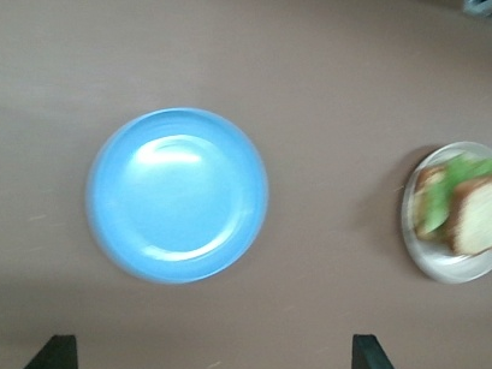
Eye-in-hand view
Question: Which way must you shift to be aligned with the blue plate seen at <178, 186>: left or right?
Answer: Left

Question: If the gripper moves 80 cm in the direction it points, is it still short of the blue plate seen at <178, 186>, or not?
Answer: No

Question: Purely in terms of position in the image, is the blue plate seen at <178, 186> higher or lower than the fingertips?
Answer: Higher

